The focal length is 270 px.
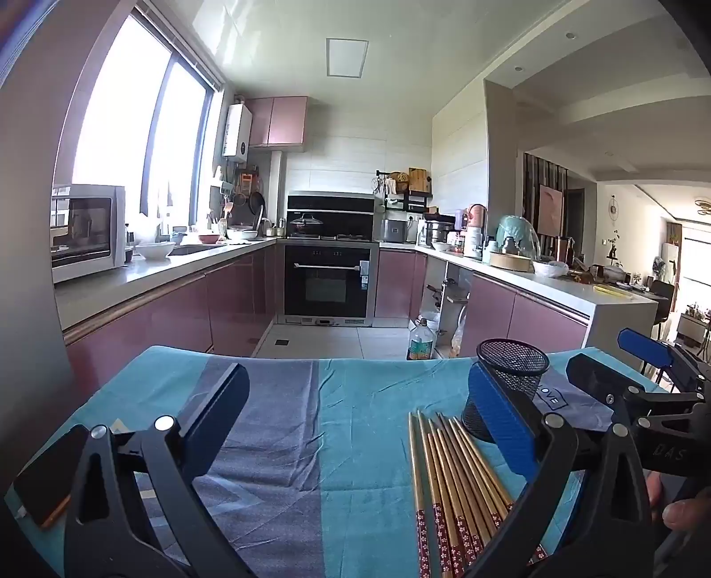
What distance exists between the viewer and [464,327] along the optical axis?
4.734 ft

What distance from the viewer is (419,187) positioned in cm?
278.9

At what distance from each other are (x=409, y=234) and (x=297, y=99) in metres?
1.853

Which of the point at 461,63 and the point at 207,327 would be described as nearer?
the point at 207,327

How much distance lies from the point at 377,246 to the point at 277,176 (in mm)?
1350

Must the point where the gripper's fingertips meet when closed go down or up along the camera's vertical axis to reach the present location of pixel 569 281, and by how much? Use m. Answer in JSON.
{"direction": "up", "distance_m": 0.063}

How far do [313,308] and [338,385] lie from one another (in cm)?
218.8

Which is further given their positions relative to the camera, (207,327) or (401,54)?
(401,54)

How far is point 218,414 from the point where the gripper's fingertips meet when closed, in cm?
7.3

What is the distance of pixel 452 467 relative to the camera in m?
0.188

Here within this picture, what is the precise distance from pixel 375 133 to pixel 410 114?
1.604 feet

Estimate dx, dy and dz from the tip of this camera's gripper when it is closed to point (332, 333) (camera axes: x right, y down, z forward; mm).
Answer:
(-232, 373, 2272)

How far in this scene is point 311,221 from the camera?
8.269 ft

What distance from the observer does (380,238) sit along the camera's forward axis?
2.757 m

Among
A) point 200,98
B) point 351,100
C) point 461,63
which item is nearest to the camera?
point 461,63

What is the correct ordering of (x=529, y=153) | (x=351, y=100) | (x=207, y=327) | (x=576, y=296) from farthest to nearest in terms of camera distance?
(x=529, y=153) → (x=351, y=100) → (x=207, y=327) → (x=576, y=296)

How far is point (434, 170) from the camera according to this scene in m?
2.700

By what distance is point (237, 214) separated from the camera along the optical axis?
2.492m

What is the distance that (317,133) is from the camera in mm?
2638

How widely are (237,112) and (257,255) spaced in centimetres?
150.1

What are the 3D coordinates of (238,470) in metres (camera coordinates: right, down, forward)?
(-0.107, 0.163, 0.186)

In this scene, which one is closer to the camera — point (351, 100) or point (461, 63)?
point (461, 63)

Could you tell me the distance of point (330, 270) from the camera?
2.428m

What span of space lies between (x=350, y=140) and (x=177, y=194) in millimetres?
1854

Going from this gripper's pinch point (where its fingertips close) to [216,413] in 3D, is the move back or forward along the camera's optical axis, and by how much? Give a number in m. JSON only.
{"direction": "back", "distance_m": 0.057}

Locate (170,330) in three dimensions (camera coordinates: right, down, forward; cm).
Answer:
(-63.4, 14.3, 75.5)

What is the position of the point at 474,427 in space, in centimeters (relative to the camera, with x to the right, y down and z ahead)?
(11.3, 13.6, 22.5)
